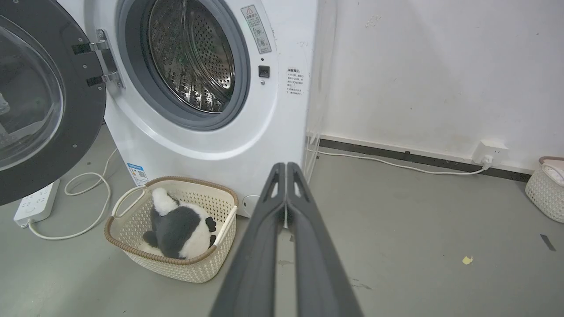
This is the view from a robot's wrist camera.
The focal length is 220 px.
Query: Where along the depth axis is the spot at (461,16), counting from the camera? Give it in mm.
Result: Approx. 655 millimeters.
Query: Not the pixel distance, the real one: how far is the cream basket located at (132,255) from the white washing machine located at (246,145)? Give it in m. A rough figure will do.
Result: Approx. 0.36 meters.
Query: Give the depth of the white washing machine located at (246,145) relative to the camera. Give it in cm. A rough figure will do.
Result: Approx. 52 centimeters.
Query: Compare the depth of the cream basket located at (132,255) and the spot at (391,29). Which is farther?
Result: The spot at (391,29).
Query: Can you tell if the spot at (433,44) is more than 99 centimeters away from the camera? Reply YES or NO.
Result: NO.
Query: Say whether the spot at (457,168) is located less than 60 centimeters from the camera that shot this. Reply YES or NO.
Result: NO.
